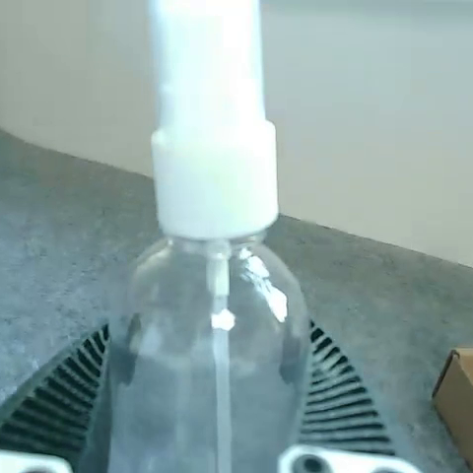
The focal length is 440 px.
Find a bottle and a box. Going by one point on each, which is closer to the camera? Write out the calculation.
Bottle: at (210, 334), depth ≈ 10.6 cm
Box: at (466, 393), depth ≈ 23.8 cm
Compare the depths: 10.6 < 23.8
Answer: bottle
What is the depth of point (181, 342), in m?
0.11
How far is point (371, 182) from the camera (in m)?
0.43
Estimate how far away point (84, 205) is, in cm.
49.4
